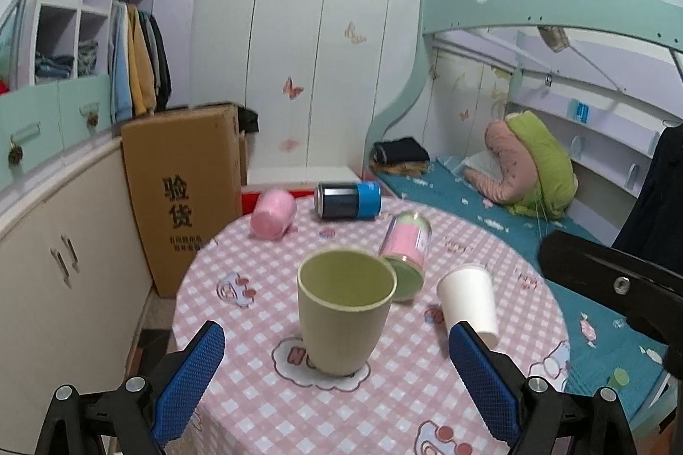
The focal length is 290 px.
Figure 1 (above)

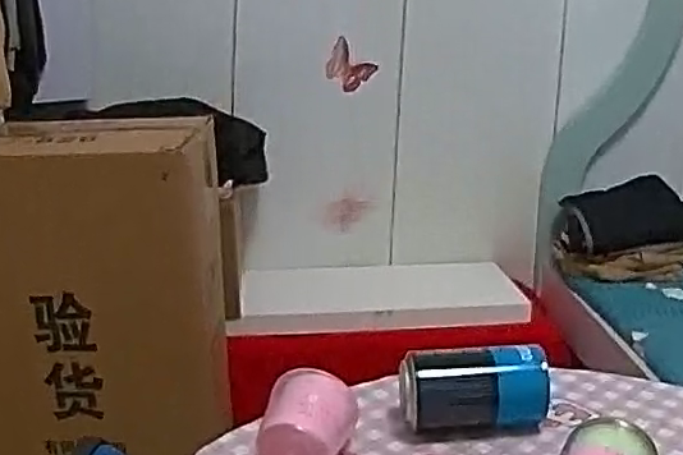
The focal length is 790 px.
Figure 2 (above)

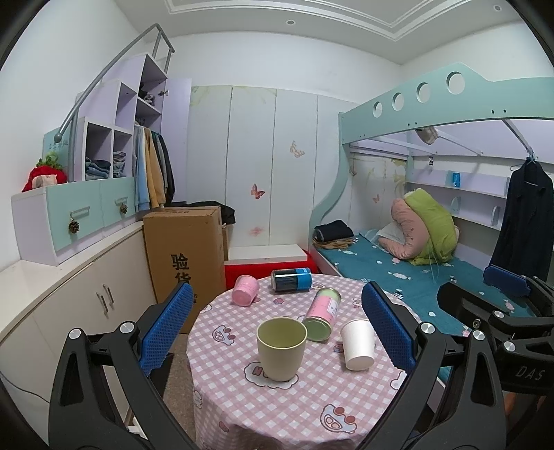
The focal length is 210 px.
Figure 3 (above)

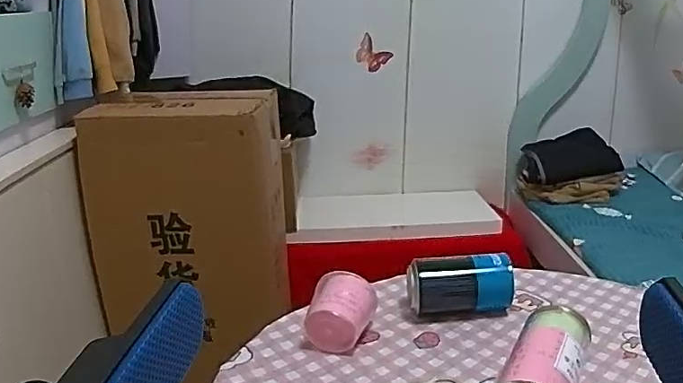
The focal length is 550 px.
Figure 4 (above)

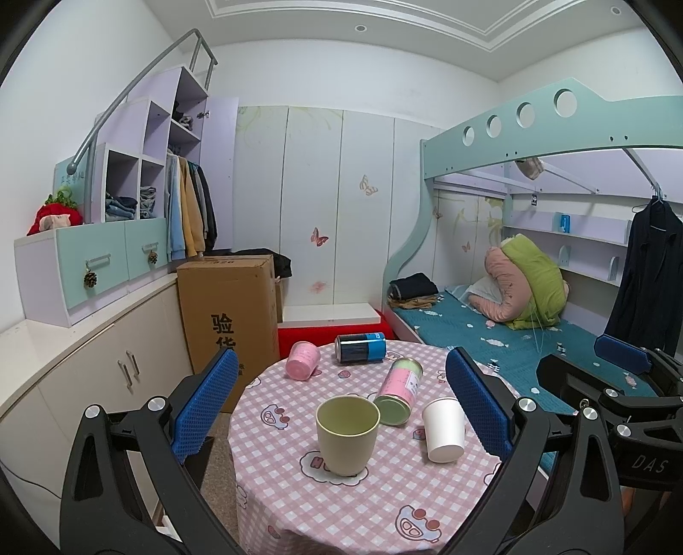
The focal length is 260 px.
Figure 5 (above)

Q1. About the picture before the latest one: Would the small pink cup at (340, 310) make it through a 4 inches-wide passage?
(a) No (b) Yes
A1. (b)

